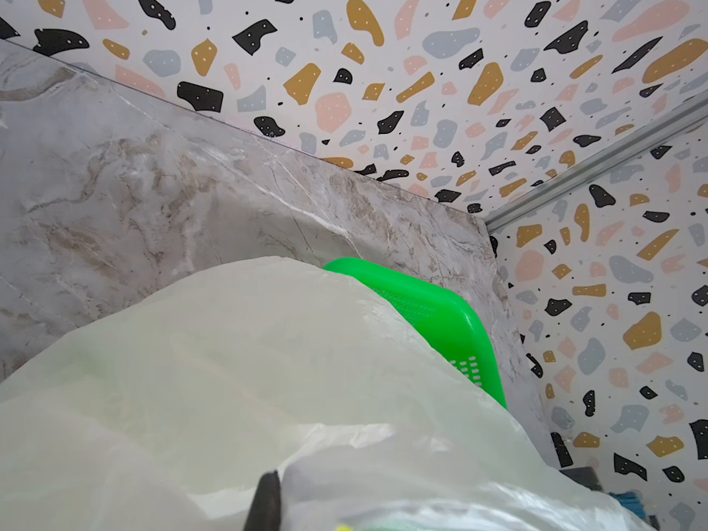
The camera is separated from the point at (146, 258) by 32 centimeters.
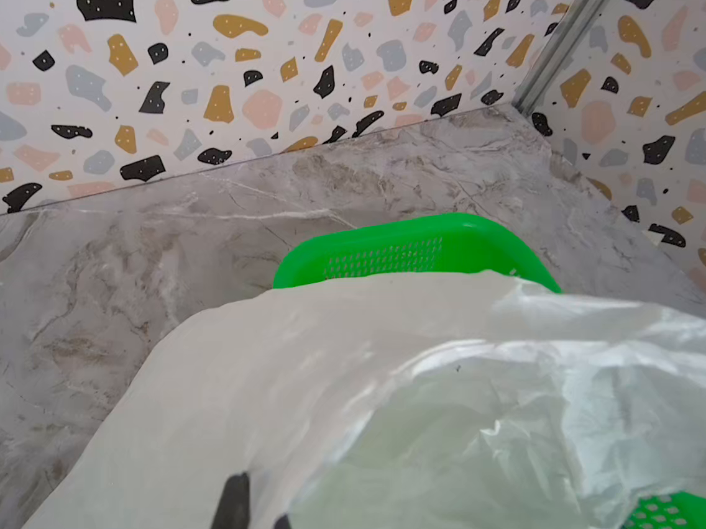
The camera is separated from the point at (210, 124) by 52 centimeters.
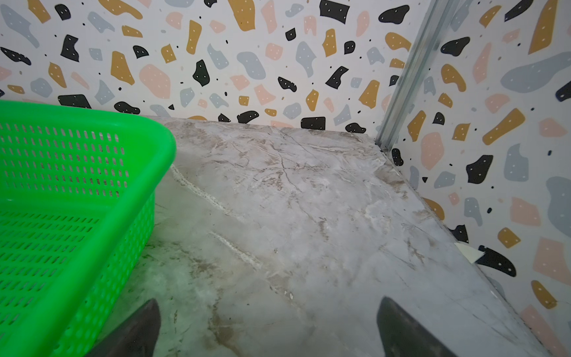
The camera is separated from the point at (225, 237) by 24 centimeters.
